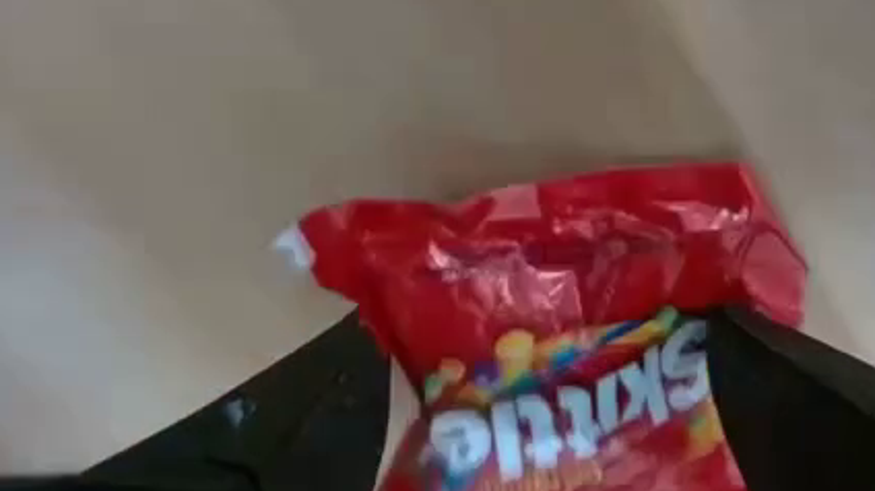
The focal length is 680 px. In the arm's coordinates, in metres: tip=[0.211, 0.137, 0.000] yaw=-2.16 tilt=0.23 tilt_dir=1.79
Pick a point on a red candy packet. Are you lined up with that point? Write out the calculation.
Red candy packet: at (529, 287)
Going straight down, the gripper lands at: (570, 341)
Offset right in the image ≈ -0.006 m
Offset up in the image ≈ 0.013 m
Image right, in the arm's axes = (cos(yaw), sin(yaw)) = (cos(-2.16), sin(-2.16)) = (-0.556, -0.831)
Image up, in the arm's axes = (-sin(yaw), cos(yaw)) = (0.831, -0.556)
Move = offset right · image right + offset up · image up = -0.006 · (-0.556, -0.831) + 0.013 · (0.831, -0.556) = (0.014, -0.002) m
New position = tip + move = (0.211, 0.137) + (0.014, -0.002) = (0.225, 0.135) m
Distance to move = √(0.014² + (-0.002)²) = 0.014 m
Lined up (within 0.02 m)? 0.014 < 0.02, so yes
